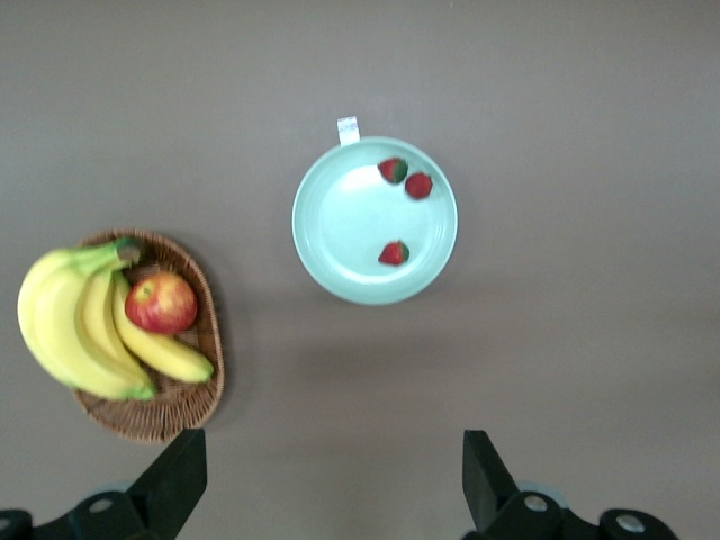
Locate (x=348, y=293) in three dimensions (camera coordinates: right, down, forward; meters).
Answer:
(-0.019, 0.023, 0.543)

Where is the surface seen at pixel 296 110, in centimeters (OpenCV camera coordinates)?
(-8.1, -19.8, 52.6)

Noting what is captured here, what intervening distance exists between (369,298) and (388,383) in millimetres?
124

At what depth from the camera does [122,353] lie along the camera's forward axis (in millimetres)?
518

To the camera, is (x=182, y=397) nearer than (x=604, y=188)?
No

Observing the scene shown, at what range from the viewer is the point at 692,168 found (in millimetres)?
531

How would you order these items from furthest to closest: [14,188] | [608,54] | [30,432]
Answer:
1. [30,432]
2. [14,188]
3. [608,54]

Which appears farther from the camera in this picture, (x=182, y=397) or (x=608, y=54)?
(x=182, y=397)

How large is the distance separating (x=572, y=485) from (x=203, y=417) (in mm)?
511

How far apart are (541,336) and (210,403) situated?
437mm

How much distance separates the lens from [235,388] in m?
0.586

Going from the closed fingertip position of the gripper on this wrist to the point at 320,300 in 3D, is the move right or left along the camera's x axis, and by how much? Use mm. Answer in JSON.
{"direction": "left", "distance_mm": 46}

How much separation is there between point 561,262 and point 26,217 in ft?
2.246

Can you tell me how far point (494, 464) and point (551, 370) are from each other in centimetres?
50.4

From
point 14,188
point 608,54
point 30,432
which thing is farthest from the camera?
point 30,432

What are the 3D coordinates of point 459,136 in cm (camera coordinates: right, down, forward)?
(11.7, -16.8, 52.9)

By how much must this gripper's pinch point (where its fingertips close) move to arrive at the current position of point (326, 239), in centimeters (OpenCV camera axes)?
(-3.5, -10.7, 38.0)

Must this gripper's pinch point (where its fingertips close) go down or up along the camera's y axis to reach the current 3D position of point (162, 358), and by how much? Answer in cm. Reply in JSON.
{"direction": "down", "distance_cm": 3.9}

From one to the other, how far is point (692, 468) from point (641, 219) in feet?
1.167

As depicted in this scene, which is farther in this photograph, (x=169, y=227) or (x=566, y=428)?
(x=566, y=428)

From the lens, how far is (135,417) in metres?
0.575

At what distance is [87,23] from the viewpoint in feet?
1.682

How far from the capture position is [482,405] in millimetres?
585

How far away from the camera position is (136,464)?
606 millimetres

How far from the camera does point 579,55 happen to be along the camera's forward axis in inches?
20.13

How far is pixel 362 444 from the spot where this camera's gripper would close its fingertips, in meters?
0.465

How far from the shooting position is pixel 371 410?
58.8 cm
